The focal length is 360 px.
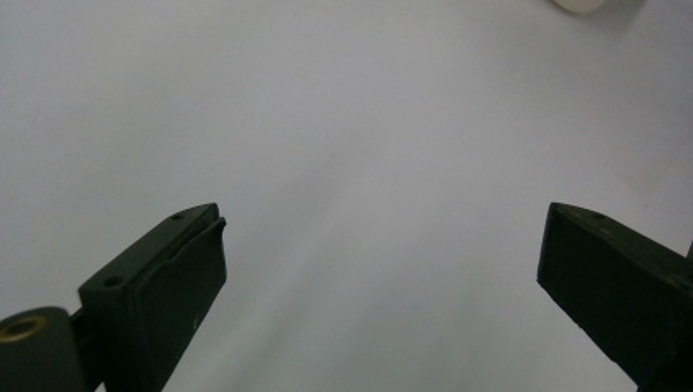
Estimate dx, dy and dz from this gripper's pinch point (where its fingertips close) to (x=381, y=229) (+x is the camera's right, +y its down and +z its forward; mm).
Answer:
(10, 11, 87)

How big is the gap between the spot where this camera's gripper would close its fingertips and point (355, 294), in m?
0.084

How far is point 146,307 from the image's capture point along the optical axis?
0.205 feet

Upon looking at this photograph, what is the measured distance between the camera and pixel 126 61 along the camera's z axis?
0.679ft

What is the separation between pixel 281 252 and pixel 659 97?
32.5cm

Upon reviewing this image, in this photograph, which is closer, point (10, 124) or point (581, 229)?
point (581, 229)

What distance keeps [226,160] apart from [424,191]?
11.6 cm

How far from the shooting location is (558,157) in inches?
9.61

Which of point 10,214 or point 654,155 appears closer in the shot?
point 10,214

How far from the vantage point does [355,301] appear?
0.604 feet

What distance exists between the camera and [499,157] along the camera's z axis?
0.234 m

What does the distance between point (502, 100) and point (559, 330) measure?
0.506 feet

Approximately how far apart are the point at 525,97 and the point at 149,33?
10.11 inches

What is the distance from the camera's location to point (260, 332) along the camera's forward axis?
17.0 cm

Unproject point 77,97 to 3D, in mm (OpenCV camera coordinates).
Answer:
(-148, -55, 194)

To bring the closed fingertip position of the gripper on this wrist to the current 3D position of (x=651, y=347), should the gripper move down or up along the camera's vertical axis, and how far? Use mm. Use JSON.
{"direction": "down", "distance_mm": 21}

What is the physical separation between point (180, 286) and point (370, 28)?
9.12 inches

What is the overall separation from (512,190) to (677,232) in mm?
126

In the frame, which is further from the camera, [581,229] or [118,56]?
[118,56]

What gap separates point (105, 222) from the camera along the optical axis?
0.174m

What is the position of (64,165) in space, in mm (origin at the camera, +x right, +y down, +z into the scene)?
(-144, -16, 180)

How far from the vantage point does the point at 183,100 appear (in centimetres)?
20.5

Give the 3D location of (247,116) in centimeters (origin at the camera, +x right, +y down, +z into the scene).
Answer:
(-5.8, -4.7, 20.9)

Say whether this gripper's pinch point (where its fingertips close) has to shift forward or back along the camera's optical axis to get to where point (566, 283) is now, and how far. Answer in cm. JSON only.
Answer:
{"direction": "back", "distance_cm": 2.5}

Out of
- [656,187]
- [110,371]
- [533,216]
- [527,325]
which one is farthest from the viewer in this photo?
[656,187]

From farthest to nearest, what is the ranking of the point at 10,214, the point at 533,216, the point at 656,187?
the point at 656,187, the point at 533,216, the point at 10,214

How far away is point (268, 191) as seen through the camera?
195 mm
